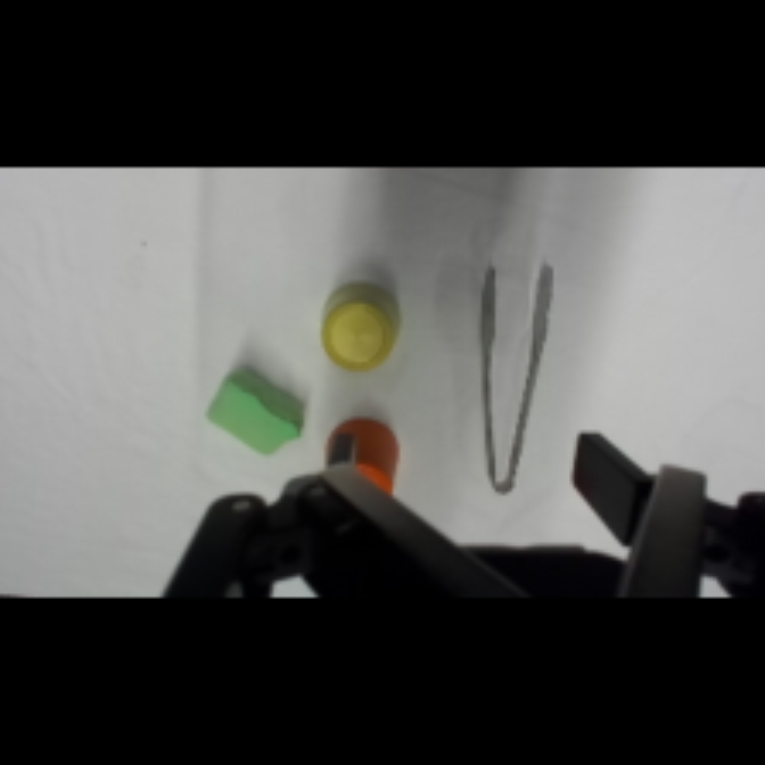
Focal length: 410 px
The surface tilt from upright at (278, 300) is 90°.
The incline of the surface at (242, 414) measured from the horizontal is 45°.
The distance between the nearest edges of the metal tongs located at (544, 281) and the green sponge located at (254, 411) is 181 millimetres.
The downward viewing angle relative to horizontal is 75°.
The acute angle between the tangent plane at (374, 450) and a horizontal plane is 79°.
